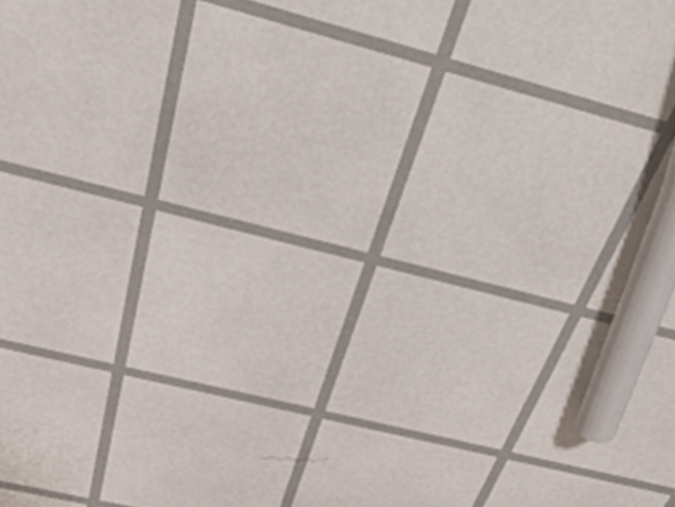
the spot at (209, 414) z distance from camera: 6.6 inches
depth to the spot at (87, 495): 7.1 inches
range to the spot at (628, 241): 5.7 inches
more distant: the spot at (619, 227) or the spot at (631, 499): the spot at (631, 499)
